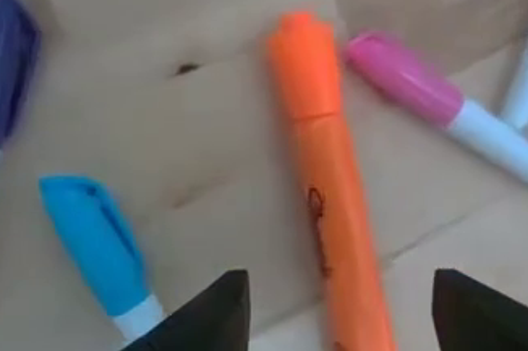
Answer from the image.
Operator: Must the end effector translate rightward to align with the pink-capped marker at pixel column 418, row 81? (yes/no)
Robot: yes
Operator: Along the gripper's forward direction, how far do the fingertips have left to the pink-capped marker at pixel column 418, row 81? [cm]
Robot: approximately 6 centimetres
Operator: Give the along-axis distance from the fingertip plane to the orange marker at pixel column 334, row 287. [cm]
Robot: approximately 3 centimetres
